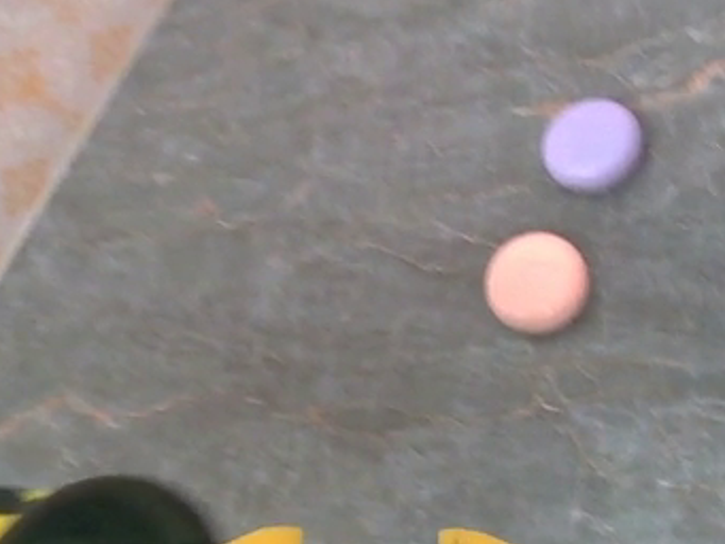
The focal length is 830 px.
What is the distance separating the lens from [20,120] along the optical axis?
71.3 centimetres

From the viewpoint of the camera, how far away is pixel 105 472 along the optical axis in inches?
19.93

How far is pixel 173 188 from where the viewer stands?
584 mm

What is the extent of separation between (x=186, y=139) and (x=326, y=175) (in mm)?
141

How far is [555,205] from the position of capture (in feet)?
1.387

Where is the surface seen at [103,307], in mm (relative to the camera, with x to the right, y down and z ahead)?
(-177, 24, 571)

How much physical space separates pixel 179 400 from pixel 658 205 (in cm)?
29.2

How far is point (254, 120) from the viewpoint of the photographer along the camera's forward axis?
0.570 metres

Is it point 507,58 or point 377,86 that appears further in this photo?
point 377,86

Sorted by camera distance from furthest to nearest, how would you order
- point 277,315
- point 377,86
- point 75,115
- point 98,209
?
point 75,115 > point 98,209 > point 377,86 > point 277,315

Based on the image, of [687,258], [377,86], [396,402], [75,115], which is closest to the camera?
[687,258]

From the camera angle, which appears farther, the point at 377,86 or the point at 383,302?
the point at 377,86

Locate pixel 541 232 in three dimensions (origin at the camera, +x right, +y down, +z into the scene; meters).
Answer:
(0.091, -0.020, 0.420)

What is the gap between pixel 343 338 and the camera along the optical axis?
456 mm

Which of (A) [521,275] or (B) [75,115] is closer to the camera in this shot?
(A) [521,275]

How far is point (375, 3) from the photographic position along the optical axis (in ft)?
1.828

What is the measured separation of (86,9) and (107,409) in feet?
1.260

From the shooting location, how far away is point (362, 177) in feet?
1.632

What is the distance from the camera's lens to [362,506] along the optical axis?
409 mm

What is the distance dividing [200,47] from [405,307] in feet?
1.015

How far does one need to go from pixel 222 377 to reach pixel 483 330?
0.165 meters

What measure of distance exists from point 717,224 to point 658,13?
5.22 inches

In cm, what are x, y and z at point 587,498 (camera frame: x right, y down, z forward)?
(9.7, 9.7, 35.6)
